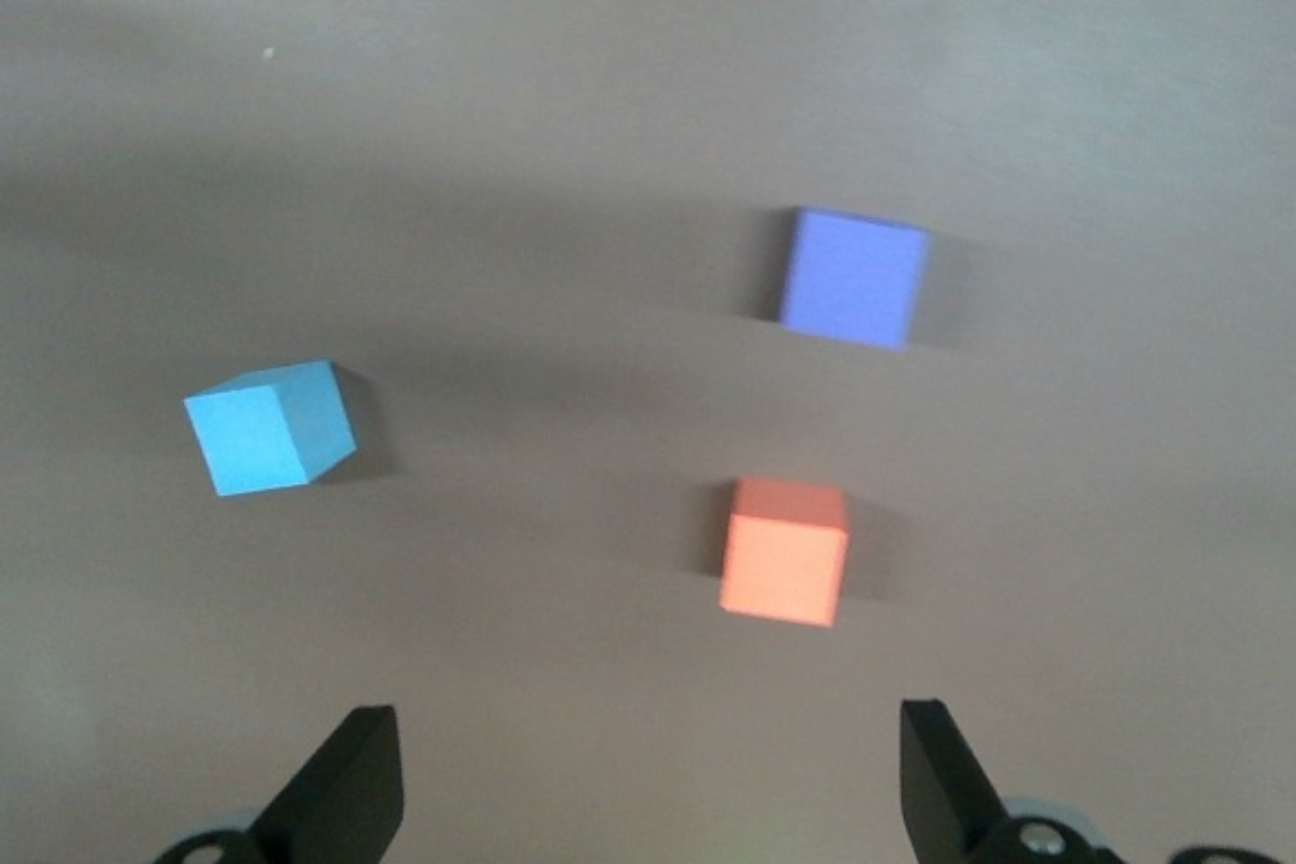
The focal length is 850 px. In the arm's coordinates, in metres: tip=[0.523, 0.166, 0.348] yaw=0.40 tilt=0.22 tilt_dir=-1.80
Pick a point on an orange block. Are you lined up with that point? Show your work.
Orange block: at (786, 542)
Spot straight below the gripper: (759, 338)
Error right in the picture ≈ 0.020 m
Error up in the picture ≈ -0.104 m
Picture right, in the arm's axes = (cos(yaw), sin(yaw)) = (cos(0.40), sin(0.40)) = (0.921, 0.389)
Picture up, in the arm's axes = (-sin(yaw), cos(yaw)) = (-0.389, 0.921)
Move = error right * picture right + error up * picture up = 0.020 * (0.921, 0.389) + (-0.104) * (-0.389, 0.921) = (0.059, -0.088) m
Target = tip + move = (0.523, 0.166) + (0.059, -0.088) = (0.582, 0.078) m
Length of the move = sqrt(0.059^2 + (-0.088)^2) = 0.106 m
Lined up (within 0.02 m)? 0.106 >= 0.02, so no
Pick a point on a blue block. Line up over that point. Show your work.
Blue block: at (270, 428)
Spot straight below the gripper: (759, 338)
Error right in the picture ≈ -0.272 m
Error up in the picture ≈ -0.043 m
Picture right, in the arm's axes = (cos(yaw), sin(yaw)) = (cos(0.40), sin(0.40)) = (0.921, 0.389)
Picture up, in the arm's axes = (-sin(yaw), cos(yaw)) = (-0.389, 0.921)
Move = error right * picture right + error up * picture up = -0.272 * (0.921, 0.389) + (-0.043) * (-0.389, 0.921) = (-0.234, -0.145) m
Target = tip + move = (0.523, 0.166) + (-0.234, -0.145) = (0.289, 0.021) m
Length of the move = sqrt((-0.234)^2 + (-0.145)^2) = 0.275 m
Lined up before moving (within 0.02 m)? 0.275 >= 0.02, so no
